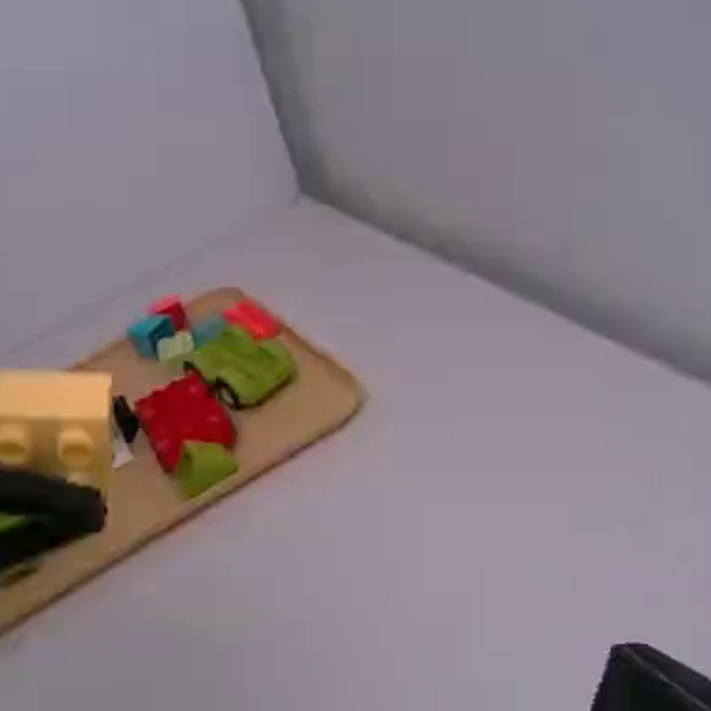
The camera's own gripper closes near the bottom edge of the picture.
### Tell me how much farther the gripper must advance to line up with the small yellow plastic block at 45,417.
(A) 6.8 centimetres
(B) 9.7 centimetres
(B) 9.7 centimetres

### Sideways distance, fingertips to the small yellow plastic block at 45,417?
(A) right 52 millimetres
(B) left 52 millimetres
(B) left 52 millimetres

